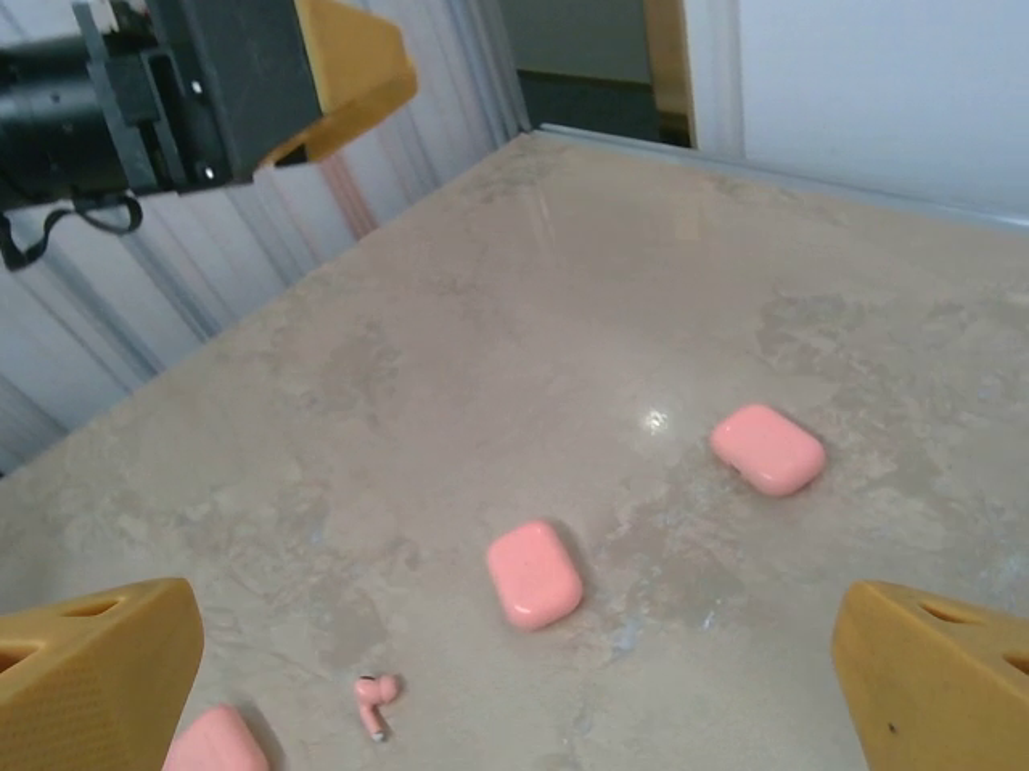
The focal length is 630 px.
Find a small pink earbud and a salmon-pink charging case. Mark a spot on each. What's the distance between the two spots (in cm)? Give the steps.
Small pink earbud: at (373, 691), depth ≈ 33.1 cm
Salmon-pink charging case: at (777, 456), depth ≈ 35.0 cm
Offset in the image plane ≈ 25.3 cm
Depth offset = 35.0 - 33.1 = 1.9 cm
Distance = √(offset in the image plane² + depth offset²) = √(25.3² + 1.9²) = 25.4 cm
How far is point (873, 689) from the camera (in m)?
0.09
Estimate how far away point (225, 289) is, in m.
0.72
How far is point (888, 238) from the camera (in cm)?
47.8
